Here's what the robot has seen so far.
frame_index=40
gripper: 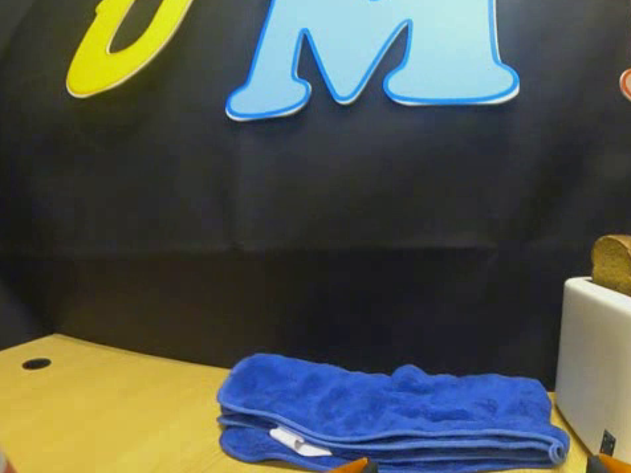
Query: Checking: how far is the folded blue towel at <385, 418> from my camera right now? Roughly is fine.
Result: Approx. 331 mm
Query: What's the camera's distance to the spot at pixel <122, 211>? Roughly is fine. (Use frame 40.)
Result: Approx. 583 mm
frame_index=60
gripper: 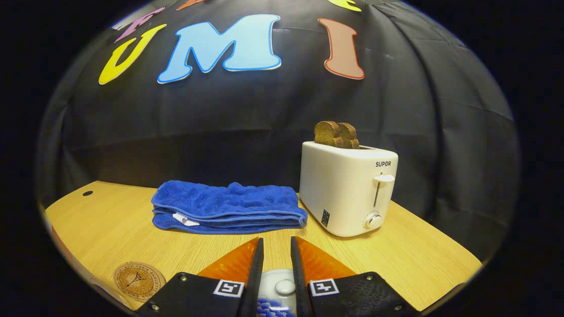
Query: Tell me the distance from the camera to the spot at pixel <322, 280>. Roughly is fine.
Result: Approx. 61 mm
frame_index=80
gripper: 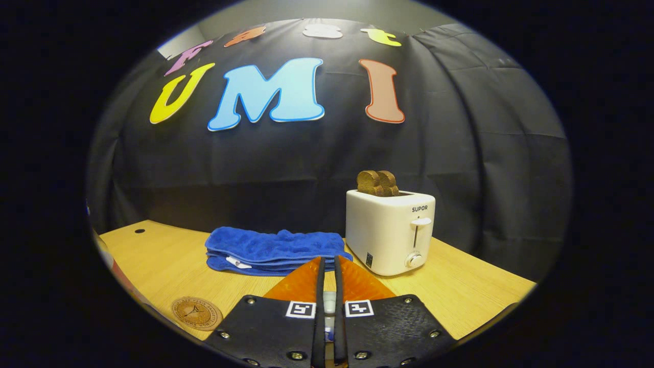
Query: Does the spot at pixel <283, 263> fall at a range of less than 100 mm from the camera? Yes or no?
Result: No
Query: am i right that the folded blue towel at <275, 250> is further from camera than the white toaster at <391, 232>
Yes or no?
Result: Yes
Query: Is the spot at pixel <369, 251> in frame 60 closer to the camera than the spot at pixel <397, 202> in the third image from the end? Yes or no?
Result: Yes
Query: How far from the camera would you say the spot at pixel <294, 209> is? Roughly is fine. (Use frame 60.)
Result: Approx. 286 mm
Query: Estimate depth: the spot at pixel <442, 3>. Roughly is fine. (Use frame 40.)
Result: Approx. 442 mm
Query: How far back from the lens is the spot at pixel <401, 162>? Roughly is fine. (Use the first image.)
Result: Approx. 454 mm
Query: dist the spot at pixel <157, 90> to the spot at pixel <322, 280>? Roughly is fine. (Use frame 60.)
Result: Approx. 538 mm
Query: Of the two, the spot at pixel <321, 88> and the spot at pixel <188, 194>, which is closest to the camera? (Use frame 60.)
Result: The spot at pixel <188, 194>
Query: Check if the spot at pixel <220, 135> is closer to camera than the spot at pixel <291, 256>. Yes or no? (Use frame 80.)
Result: No
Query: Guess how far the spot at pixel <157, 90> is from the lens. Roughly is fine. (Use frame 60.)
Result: Approx. 317 mm
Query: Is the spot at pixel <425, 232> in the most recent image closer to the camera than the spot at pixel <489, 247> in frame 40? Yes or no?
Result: Yes
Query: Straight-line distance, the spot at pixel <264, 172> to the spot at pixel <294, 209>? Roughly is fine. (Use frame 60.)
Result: Approx. 171 mm
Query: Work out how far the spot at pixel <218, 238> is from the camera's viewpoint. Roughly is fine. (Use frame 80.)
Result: Approx. 311 mm
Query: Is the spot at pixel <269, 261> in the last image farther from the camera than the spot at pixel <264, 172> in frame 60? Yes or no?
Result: No
